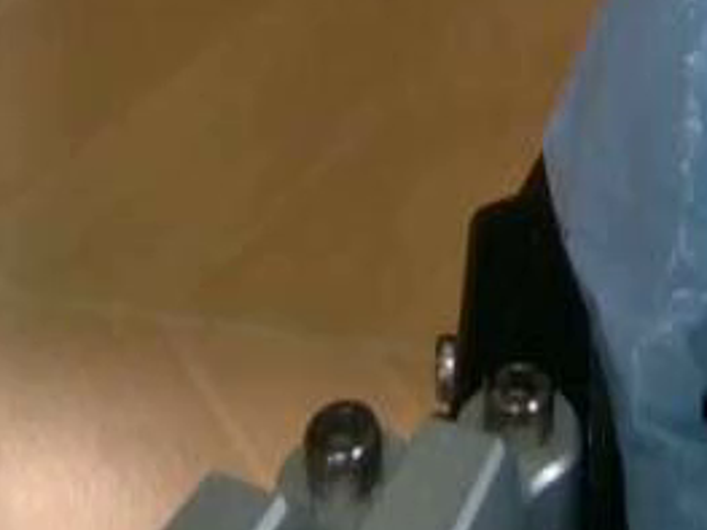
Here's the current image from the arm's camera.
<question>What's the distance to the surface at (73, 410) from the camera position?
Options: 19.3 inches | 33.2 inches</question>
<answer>33.2 inches</answer>
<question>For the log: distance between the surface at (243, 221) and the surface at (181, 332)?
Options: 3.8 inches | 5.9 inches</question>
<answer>3.8 inches</answer>
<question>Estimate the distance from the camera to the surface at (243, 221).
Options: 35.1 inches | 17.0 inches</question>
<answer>35.1 inches</answer>
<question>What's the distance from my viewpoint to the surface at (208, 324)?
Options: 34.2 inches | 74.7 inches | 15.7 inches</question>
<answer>34.2 inches</answer>
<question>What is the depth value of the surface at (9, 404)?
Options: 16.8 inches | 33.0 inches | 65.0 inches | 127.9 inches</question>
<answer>33.0 inches</answer>
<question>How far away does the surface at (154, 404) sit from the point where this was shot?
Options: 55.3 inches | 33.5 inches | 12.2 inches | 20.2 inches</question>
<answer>33.5 inches</answer>
